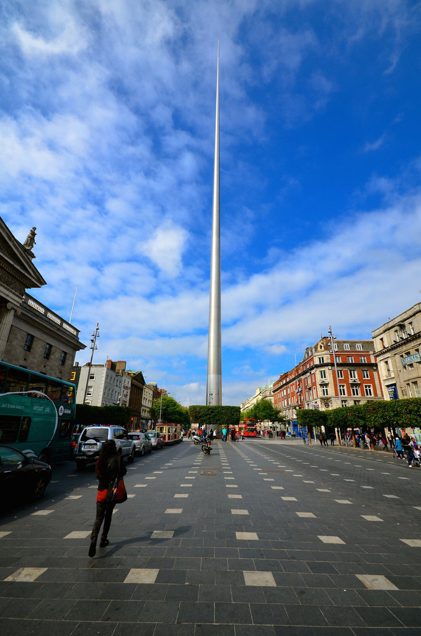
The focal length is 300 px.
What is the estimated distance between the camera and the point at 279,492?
1035 centimetres

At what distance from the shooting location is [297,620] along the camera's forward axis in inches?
141

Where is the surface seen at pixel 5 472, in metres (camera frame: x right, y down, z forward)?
(-4.96, 3.74, 7.35)

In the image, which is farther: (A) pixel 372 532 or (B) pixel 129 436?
(B) pixel 129 436

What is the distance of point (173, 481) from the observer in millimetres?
12359

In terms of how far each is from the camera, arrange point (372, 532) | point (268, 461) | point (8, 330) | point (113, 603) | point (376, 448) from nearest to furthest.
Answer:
1. point (113, 603)
2. point (372, 532)
3. point (268, 461)
4. point (8, 330)
5. point (376, 448)

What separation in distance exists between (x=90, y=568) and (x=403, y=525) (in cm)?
700

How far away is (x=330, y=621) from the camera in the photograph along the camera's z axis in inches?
140

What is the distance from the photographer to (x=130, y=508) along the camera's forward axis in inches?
325

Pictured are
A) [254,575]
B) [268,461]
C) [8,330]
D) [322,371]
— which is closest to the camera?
[254,575]

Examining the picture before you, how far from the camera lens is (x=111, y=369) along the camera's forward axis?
66.1 metres

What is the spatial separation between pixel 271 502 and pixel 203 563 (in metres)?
4.77

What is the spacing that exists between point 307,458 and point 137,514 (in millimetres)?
18534

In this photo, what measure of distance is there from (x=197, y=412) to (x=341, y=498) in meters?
51.8

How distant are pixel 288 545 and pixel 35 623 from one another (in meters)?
4.27

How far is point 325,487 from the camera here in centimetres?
1158

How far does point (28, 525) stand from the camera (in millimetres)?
6812

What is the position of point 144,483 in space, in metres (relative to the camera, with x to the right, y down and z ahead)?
(-2.56, 6.44, 11.84)

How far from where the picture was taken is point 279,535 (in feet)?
20.5

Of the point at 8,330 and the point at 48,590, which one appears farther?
the point at 8,330

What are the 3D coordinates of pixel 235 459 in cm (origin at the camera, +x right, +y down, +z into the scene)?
(175, 993, 2138)

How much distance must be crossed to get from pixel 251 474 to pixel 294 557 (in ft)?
30.9

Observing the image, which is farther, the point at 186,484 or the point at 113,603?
the point at 186,484
